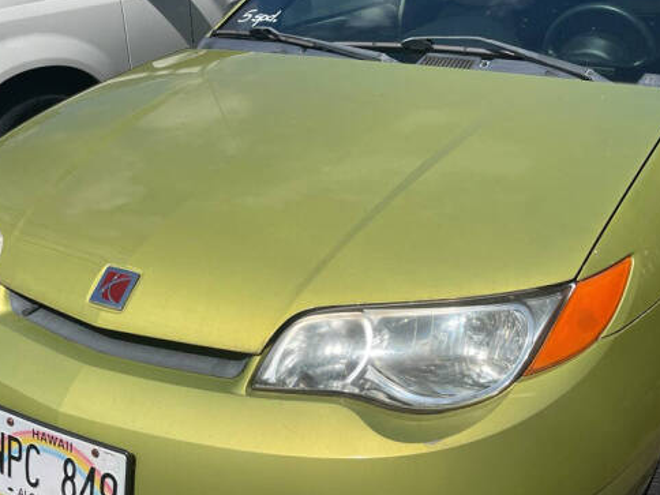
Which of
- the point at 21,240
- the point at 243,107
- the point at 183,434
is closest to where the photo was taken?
the point at 183,434

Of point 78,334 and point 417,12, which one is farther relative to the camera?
point 417,12

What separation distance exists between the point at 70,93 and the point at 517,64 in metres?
2.28

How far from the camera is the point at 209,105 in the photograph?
2427mm

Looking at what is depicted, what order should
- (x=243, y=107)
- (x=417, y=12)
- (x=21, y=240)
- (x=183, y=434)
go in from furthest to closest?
(x=417, y=12)
(x=243, y=107)
(x=21, y=240)
(x=183, y=434)

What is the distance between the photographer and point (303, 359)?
1617mm

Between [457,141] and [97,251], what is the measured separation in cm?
85

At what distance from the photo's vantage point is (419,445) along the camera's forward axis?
152cm

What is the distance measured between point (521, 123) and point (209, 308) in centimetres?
94

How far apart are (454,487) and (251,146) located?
0.99 metres

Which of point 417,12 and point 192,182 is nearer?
point 192,182

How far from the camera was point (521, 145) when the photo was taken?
207cm

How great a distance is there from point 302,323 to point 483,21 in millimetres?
1470

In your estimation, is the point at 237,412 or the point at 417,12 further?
the point at 417,12

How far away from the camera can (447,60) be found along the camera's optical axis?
2.60 m

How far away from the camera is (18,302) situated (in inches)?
76.4

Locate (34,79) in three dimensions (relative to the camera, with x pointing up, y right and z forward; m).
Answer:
(0.71, -1.26, 3.90)

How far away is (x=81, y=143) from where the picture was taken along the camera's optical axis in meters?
2.27

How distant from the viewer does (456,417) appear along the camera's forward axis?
1559 millimetres

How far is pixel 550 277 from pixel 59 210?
1058 millimetres

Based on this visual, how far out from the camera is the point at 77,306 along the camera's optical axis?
1.79 meters

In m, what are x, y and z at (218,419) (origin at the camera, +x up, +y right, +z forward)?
(-0.30, -0.19, 1.58)

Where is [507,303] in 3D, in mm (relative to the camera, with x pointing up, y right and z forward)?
(-100, 319, 1622)
